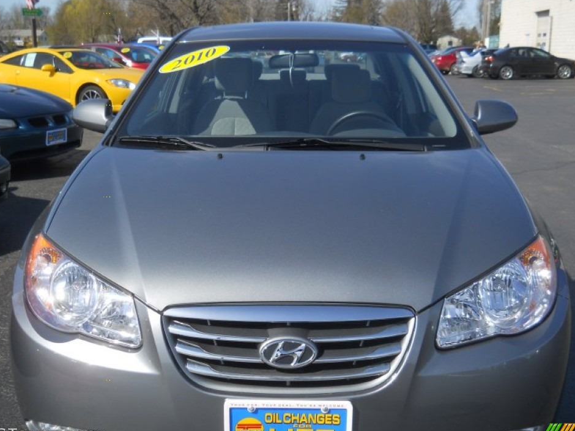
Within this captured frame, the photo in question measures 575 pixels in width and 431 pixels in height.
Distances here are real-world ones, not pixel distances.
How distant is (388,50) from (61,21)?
56308 mm

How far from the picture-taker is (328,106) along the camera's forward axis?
11.3 ft

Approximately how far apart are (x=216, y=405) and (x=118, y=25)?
47.6 metres

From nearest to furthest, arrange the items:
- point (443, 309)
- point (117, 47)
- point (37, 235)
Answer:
point (443, 309) → point (37, 235) → point (117, 47)

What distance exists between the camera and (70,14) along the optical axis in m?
52.0

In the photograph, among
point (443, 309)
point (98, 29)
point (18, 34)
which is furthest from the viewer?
point (18, 34)

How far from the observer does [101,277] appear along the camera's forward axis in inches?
82.6

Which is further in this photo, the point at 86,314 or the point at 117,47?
the point at 117,47

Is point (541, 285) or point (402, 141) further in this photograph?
point (402, 141)

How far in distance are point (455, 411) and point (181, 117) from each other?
80.7 inches

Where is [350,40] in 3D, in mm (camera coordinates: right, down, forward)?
(334, -926, 3673)

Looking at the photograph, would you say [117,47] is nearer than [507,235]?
No

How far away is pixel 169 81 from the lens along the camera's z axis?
3.61 metres

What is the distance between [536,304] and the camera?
2.15 m

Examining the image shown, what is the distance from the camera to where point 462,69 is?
1345 inches

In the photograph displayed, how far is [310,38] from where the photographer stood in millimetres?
3640

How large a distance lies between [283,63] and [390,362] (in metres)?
2.07

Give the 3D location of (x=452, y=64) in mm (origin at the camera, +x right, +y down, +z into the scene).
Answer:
(8805, -8039, 36997)

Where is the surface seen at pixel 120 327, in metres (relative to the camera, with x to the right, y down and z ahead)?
(-0.49, 0.33, 2.05)

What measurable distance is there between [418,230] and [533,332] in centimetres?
46

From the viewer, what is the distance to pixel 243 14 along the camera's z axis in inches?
1581

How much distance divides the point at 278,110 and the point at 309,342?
1692 mm

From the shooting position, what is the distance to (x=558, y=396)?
83.8 inches
